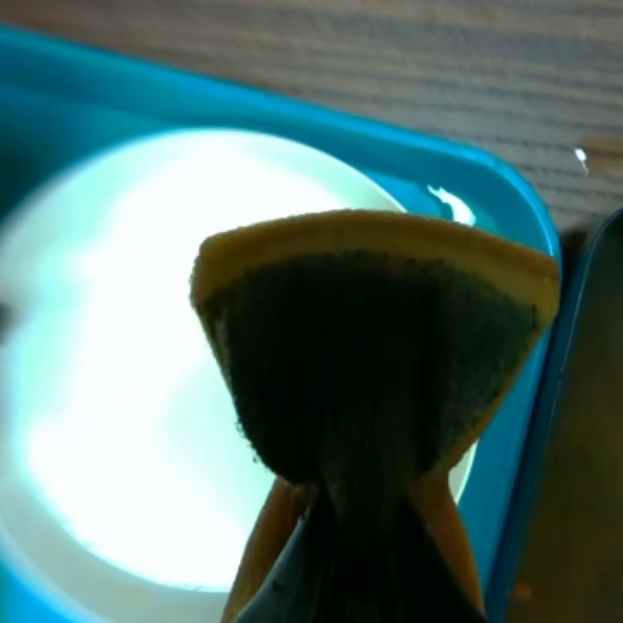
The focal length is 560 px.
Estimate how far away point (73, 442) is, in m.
0.206
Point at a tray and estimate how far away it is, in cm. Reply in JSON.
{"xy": [12, 102], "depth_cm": 20.4}
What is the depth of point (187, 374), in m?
0.207
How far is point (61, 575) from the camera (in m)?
0.209
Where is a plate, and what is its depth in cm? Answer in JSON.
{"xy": [116, 481], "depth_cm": 20.9}
